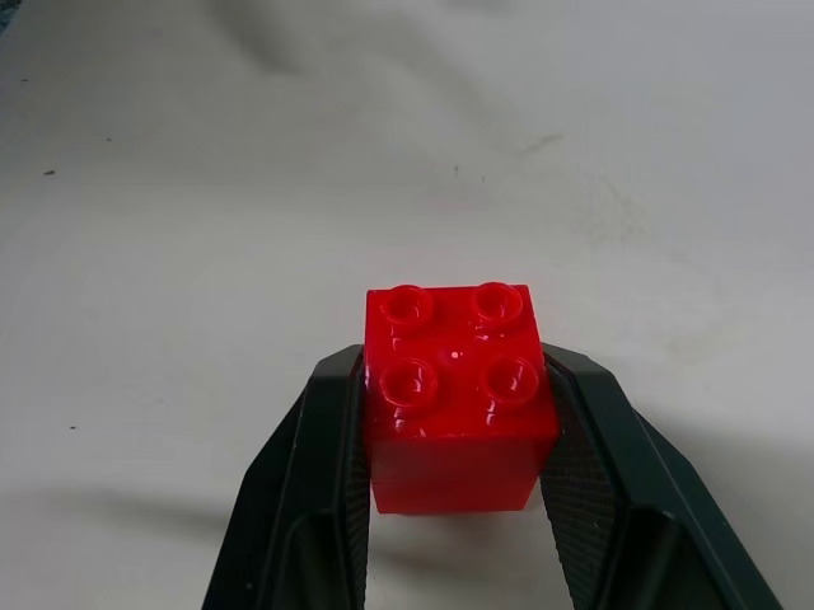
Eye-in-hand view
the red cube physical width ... 28 mm.
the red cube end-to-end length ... 43 mm.
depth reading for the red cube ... 77 mm.
